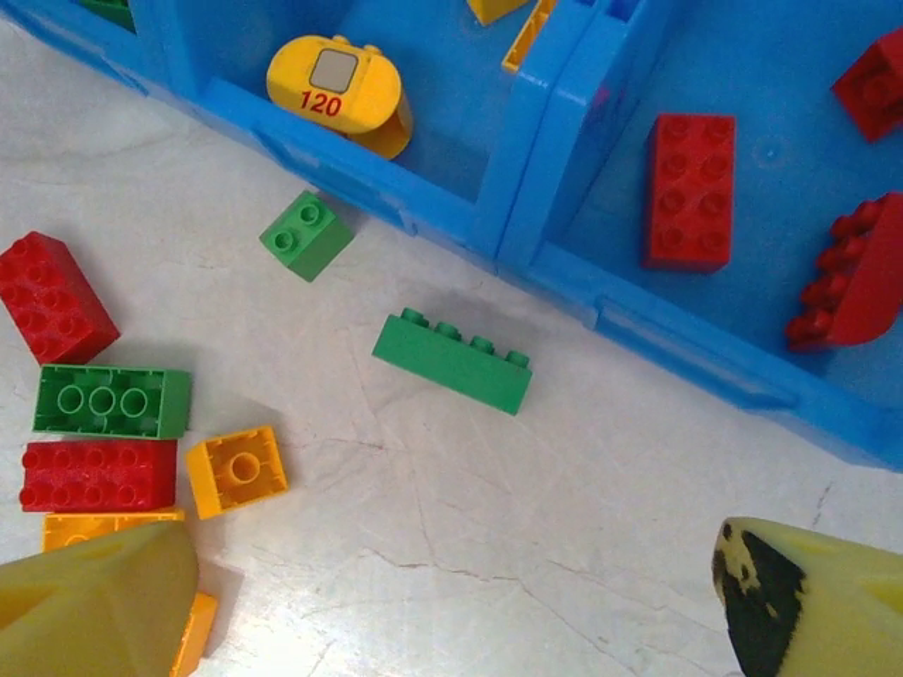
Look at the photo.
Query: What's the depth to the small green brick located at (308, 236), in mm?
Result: Roughly 241 mm from the viewpoint.
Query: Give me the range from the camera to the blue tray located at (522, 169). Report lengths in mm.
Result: The depth is 162 mm.
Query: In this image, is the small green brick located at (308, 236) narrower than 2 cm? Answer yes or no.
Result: No.
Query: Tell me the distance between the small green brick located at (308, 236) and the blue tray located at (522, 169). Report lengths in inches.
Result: I get 4.5 in.
